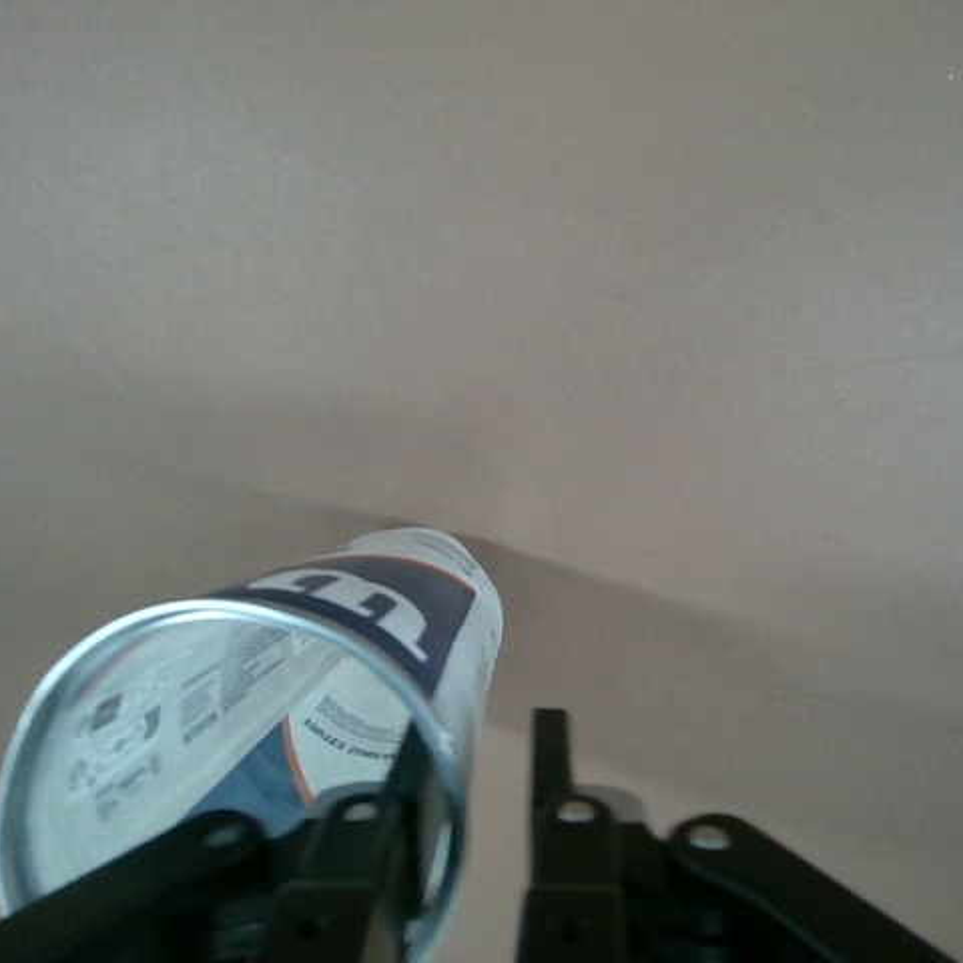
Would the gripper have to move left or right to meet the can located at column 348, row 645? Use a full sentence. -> In the photo, the can located at column 348, row 645 is found to the left of the gripper.
